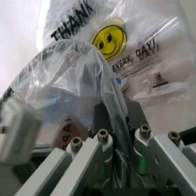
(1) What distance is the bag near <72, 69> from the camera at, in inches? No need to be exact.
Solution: ~6 in
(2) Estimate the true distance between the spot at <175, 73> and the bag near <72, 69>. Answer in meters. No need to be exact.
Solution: ~0.24 m
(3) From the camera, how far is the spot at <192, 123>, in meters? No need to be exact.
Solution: ~0.41 m
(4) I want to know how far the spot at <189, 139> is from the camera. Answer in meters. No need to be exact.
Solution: ~0.43 m
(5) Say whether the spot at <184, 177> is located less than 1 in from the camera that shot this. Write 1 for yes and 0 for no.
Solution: 0
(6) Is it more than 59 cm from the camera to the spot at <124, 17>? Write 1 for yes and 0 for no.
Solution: 0
